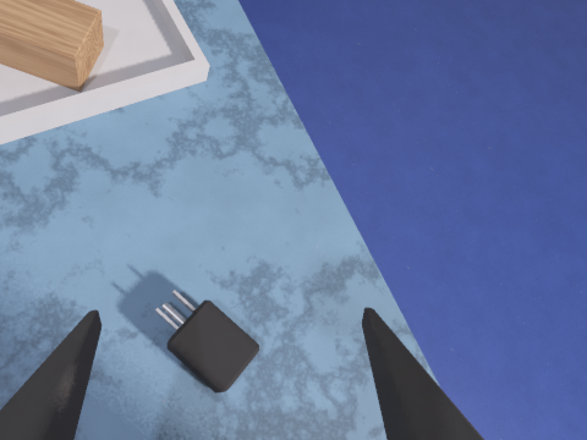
- the plug side relative to gripper (left/right): left
- the block observed depth: 0.274 m
- forward TCP travel left to the plug: 0.069 m
- the block lateral side vs the fingertips: left
- point (347, 251) vs point (9, 81) closer to fingers: point (347, 251)
